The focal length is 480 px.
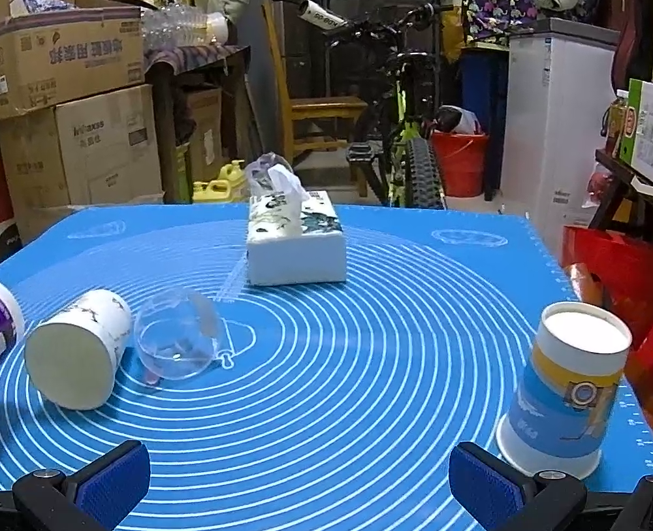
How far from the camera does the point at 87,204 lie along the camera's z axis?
1.106 m

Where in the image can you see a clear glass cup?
(177, 343)

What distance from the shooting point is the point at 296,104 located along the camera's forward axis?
7.131 ft

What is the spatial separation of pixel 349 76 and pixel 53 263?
2870mm

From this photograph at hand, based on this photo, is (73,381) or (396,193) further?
(396,193)

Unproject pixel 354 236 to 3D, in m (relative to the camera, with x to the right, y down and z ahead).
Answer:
(0.033, -0.033, 0.568)

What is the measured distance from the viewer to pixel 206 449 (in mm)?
267

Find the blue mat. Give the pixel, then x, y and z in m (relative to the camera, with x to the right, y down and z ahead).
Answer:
(373, 398), at (0.031, 0.086, 0.310)

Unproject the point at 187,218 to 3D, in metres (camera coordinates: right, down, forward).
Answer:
(-0.187, -0.067, 0.645)

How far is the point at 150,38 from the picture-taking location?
4.139 feet

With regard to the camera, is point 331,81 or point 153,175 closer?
point 153,175

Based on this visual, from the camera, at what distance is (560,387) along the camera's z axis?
221 mm

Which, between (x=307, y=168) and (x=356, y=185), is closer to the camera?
(x=356, y=185)

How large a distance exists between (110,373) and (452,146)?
6.657 ft

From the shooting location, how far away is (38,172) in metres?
1.035

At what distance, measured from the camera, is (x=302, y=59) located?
9.014 feet

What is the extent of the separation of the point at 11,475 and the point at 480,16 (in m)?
2.209

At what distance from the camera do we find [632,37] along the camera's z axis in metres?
0.983

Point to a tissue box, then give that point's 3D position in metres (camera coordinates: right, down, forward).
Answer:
(296, 240), at (-0.027, -0.022, 0.437)

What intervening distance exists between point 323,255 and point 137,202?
1.010 metres

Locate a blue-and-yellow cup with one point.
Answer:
(566, 390)
